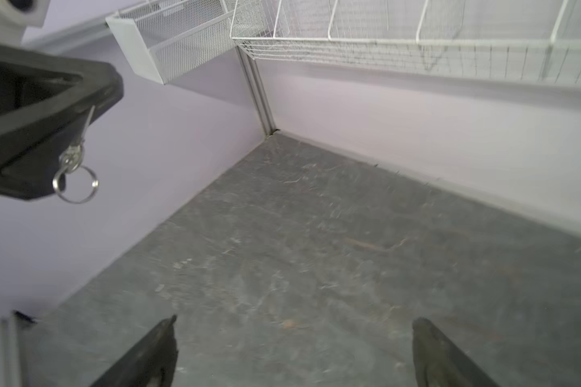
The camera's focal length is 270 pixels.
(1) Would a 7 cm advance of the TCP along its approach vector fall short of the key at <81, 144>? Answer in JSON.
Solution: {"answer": true}
